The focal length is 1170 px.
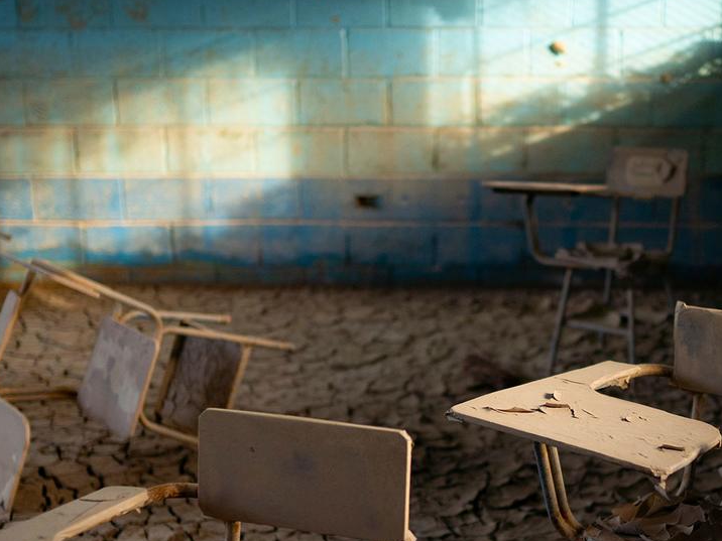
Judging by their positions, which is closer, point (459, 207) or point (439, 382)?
point (439, 382)

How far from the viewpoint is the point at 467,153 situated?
6.12 metres

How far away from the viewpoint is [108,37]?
242 inches

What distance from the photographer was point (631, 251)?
4712 millimetres

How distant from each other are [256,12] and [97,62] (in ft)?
2.83

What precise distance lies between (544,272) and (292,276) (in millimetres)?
1364

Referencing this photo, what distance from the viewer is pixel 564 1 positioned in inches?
229

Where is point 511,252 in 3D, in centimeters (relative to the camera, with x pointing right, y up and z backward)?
(81, 10, -626)

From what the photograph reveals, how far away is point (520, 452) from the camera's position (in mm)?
3982

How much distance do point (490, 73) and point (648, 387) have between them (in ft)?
6.87

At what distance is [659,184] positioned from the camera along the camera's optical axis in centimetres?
484

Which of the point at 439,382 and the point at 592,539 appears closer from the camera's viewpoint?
the point at 592,539

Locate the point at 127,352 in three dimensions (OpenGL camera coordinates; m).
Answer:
(-0.73, -0.26, -3.80)

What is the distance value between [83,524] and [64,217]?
4.56m

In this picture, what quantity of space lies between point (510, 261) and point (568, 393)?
3.78 m

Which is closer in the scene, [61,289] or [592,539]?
[592,539]

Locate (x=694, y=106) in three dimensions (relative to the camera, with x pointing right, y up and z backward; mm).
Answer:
(1718, 852, -5908)

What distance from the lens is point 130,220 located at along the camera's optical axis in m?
6.45

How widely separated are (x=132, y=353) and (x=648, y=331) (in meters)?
2.56

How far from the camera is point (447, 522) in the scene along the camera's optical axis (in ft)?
11.5

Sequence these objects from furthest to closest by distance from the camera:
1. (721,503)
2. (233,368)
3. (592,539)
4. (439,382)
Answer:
(439,382)
(233,368)
(721,503)
(592,539)

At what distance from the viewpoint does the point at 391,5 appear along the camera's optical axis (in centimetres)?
595

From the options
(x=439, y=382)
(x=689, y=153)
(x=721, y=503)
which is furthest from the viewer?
(x=689, y=153)
